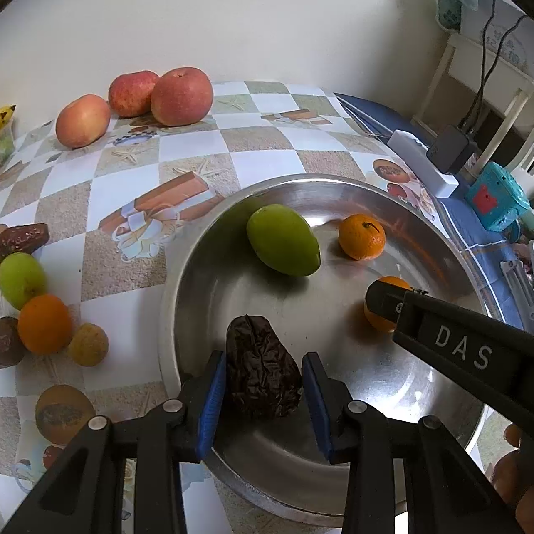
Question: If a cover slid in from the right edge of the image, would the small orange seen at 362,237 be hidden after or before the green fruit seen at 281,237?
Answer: Before.

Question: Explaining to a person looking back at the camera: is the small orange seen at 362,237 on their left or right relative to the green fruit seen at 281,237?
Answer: Left.

